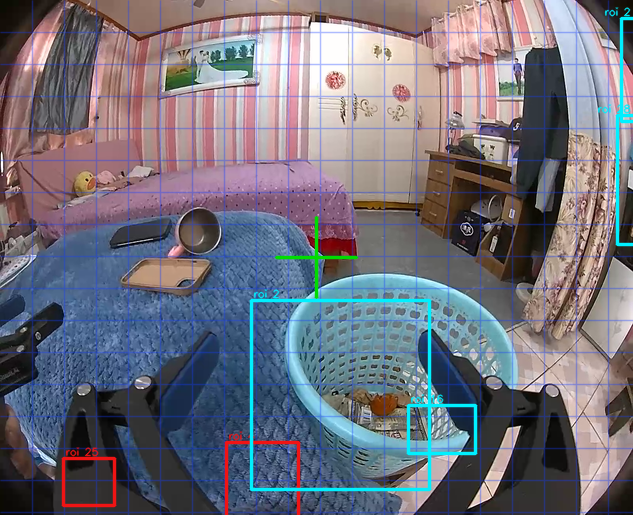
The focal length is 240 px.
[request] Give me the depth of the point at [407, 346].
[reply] About 0.35 m
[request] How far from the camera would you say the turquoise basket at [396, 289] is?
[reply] About 0.33 m
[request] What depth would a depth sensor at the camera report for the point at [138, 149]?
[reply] About 2.34 m
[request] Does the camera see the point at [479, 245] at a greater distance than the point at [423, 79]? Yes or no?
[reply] No
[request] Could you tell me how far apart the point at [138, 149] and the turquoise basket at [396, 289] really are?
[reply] About 3.54 m
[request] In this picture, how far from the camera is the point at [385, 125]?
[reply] About 2.27 m
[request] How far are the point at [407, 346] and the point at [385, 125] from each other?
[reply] About 2.56 m
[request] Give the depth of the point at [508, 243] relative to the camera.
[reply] About 1.22 m
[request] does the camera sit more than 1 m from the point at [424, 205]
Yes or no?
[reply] Yes
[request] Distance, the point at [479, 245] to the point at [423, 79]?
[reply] About 2.09 m
